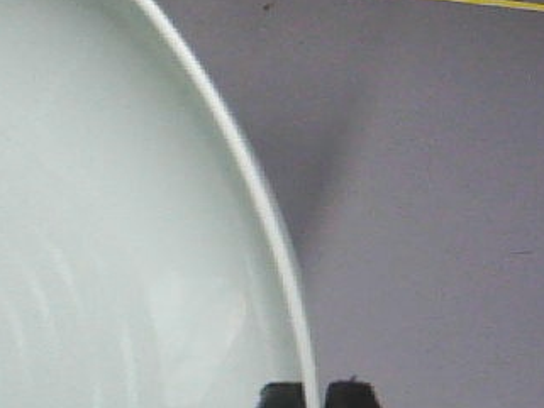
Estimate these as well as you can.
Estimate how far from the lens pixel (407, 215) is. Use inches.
about 73.7 in
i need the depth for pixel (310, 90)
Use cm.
about 234.9 cm
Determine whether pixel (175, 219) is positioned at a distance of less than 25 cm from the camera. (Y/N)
Y
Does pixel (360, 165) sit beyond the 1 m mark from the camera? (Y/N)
Y
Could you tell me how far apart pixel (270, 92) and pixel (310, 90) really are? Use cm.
about 11.4 cm
